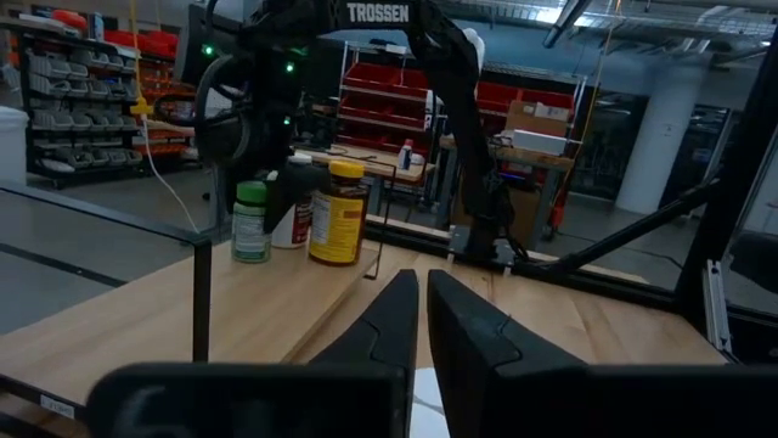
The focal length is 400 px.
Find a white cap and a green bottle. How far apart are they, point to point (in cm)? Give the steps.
White cap: at (306, 158), depth ≈ 51.5 cm
Green bottle: at (249, 237), depth ≈ 47.8 cm
Offset in the image plane ≈ 11.9 cm
Depth offset = 51.5 − 47.8 = 3.7 cm
Straight-line distance = √(offset in the image plane² + depth offset²) = √(11.9² + 3.7²) = 12.5 cm
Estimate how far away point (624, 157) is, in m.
4.469
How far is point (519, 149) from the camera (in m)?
2.413
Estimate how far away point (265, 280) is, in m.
0.457
